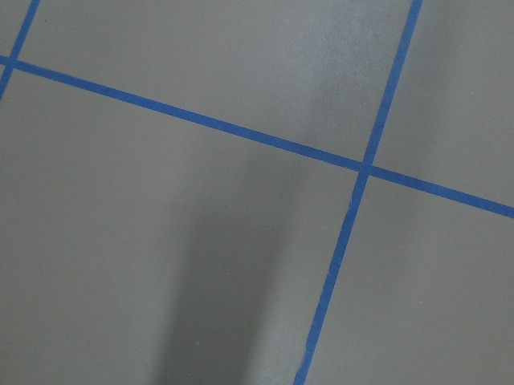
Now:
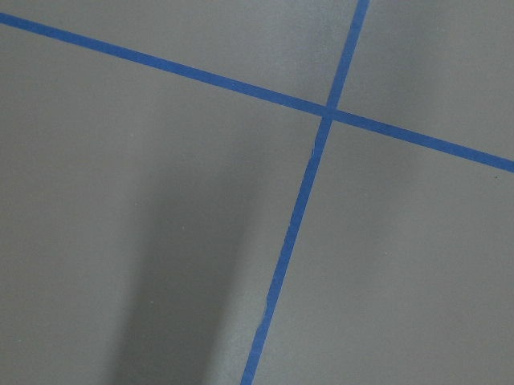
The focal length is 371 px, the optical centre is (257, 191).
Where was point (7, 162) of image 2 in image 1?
[1, 209]
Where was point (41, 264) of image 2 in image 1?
[32, 308]
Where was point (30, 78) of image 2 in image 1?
[27, 129]
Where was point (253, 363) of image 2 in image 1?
out of view
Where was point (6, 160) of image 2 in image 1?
out of view
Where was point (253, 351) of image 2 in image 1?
out of view
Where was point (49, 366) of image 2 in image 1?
out of view
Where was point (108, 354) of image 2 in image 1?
out of view
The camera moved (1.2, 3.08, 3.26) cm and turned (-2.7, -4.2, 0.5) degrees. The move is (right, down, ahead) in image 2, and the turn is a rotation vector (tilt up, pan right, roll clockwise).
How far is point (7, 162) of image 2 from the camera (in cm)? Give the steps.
Same point in image 1: (1, 209)
Lens distortion: small
With the camera's turn undone = (1, 209) rotated by (2.7, 4.2, -0.5) degrees = (40, 193)
Disparity in x = 40 - 7 = 33 px
Pixels from centre = 40 - 257 = -217 px
Depth = (focal length * move right - pixels from centre * move ahead) / disparity = (371 * 1.2 - (-217) * 3.26) / 33 = (445.2 - (-707.42)) / 33 = 1152.62 / 33 = 34.9 cm
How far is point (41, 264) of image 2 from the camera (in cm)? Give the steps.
Same point in image 1: (32, 308)
Lens distortion: small
With the camera's turn undone = (32, 308) rotated by (2.7, 4.2, -0.5) degrees = (71, 287)
Disparity in x = 71 - 41 = 30 px
Pixels from centre = 71 - 257 = -186 px
Depth = (focal length * move right - pixels from centre * move ahead) / disparity = (371 * 1.2 - (-186) * 3.26) / 30 = (445.2 - (-606.36)) / 30 = 1051.56 / 30 = 35.1 cm
